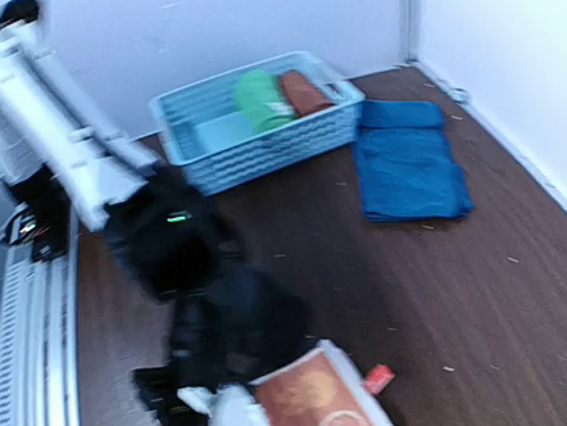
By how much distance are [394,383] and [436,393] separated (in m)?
0.047

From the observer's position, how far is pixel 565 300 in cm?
44.8

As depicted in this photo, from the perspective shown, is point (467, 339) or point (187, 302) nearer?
point (187, 302)

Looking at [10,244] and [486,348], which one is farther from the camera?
[10,244]

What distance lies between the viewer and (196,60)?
31.59 inches

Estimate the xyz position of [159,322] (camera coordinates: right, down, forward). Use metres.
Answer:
(-0.151, 0.133, 0.504)

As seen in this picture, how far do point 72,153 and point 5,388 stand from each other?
1.205 ft

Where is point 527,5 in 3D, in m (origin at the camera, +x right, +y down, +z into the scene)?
(0.341, -0.291, 0.495)

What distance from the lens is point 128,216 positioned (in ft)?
1.011

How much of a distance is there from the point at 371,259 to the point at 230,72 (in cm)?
42.8

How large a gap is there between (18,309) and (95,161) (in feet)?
1.238

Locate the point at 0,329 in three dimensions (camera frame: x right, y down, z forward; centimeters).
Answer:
(-40.3, 16.2, 51.4)

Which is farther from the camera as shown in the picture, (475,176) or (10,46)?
(475,176)

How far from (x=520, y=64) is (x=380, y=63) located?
433 mm

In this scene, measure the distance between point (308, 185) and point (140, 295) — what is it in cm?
28.2

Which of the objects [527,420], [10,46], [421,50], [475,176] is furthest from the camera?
[421,50]

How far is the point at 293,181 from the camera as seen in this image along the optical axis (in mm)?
640

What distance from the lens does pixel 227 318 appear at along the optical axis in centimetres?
29.3

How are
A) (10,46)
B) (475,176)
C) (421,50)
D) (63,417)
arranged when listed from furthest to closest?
(421,50) > (475,176) > (63,417) > (10,46)

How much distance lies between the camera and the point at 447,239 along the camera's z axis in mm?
535

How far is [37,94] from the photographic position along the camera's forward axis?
0.969ft

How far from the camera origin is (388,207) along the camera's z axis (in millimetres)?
577

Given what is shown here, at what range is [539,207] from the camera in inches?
21.70
